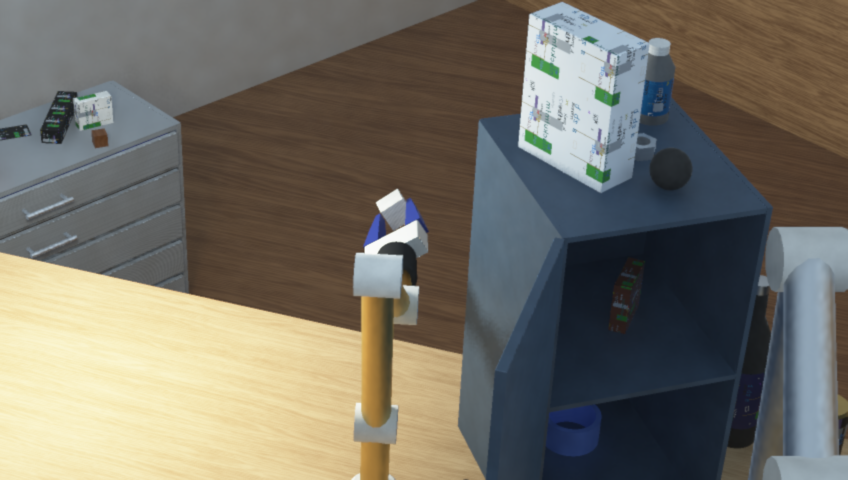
spatial distance the nut seen at x=645, y=147 to the bottle seen at x=657, y=84 (m): 0.11
depth of the box seen at x=582, y=95 (m): 2.09
depth of the bottle seen at x=657, y=84 (m): 2.25
nearest to cam (the spot at pixel x=845, y=334|the nut seen at x=645, y=147): nut seen at x=645, y=147
estimated 3D distance, the box seen at x=582, y=95 to the spot at pixel x=575, y=332 (m): 0.41
